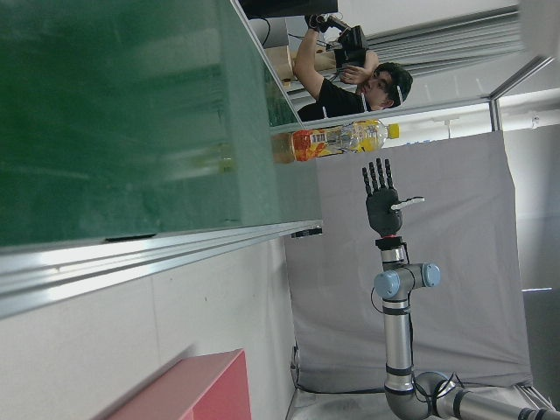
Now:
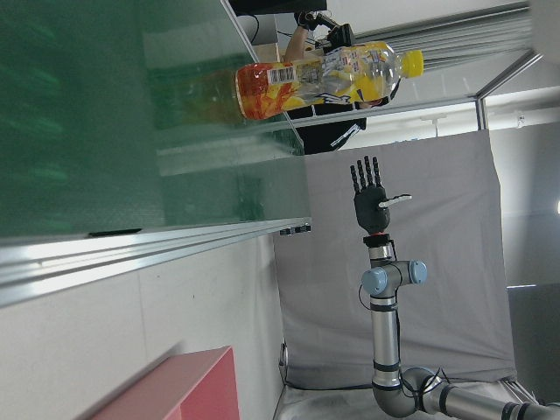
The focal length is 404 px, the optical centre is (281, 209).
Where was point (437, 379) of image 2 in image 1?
[451, 383]
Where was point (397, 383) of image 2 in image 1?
[410, 388]
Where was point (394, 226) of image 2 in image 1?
[406, 228]
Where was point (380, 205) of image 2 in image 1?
[392, 207]
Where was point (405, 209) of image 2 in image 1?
[418, 211]
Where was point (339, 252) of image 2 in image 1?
[350, 255]
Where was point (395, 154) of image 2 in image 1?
[407, 156]
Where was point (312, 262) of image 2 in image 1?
[324, 265]
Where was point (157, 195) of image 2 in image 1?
[169, 200]
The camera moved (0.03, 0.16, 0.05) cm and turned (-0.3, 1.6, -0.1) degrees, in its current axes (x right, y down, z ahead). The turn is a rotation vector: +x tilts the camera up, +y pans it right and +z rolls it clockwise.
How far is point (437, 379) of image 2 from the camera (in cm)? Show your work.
Match in image 1: (451, 383)
Lens distortion: small
Without the rotation = (451, 383) rotated by (0.3, -1.6, 0.1) degrees = (437, 379)
Disparity in x = 437 - 437 = 0 px, too small to triangulate
Depth by eye ≈ 127.3 cm
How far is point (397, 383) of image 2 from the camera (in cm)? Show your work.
Match in image 1: (410, 388)
Lens distortion: small
Without the rotation = (410, 388) rotated by (0.3, -1.6, 0.1) degrees = (397, 384)
Disparity in y = 384 - 383 = 1 px, too small to triangulate
Depth by eye ≈ 121.9 cm
